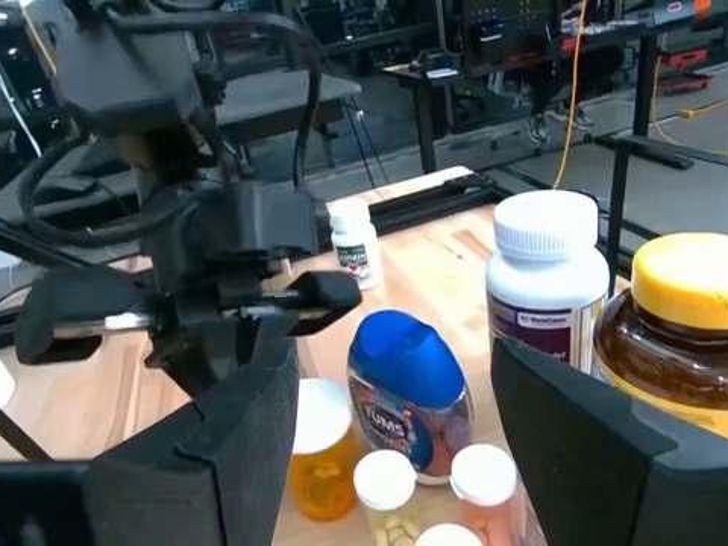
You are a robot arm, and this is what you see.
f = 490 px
Seen from behind a backlit sign showing this photo, does the blue-capped bottle at pixel <405, 379> appear to the right or left of the white cap at pixel <548, 222>?
=> Right
Which way would a fan aimed from the white cap at pixel <548, 222> at the blue-capped bottle at pixel <405, 379> push the air, left or right as seen by the camera?
=> Left
Does a leftward nudge carry the white bottle at pixel <548, 272> away from the centre or toward the centre of the image?
=> Toward the centre
